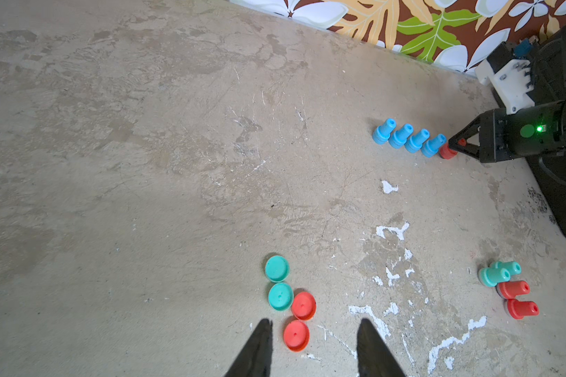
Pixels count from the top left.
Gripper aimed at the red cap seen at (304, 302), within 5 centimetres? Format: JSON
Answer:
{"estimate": false}
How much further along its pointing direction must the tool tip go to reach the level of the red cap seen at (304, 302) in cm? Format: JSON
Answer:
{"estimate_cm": 11.8}
